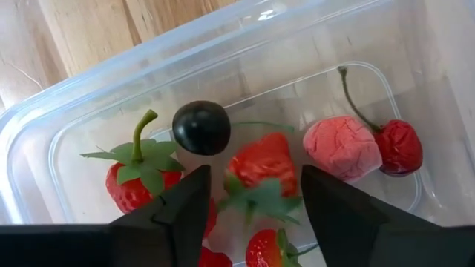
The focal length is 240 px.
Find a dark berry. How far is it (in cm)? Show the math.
Location: (201, 127)
Edges: (172, 127), (230, 127)
Span in pixels = 230 - 172 = 58 px
Real span: about 2.4 cm
Distance from the camera = focal length * real span / span in pixels = 240 * 2.4 / 58 = 9.9 cm
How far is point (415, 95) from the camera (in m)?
0.112
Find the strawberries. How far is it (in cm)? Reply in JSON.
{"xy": [261, 165], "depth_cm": 9.9}
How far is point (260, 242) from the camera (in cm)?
10.8
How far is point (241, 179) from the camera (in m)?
0.101
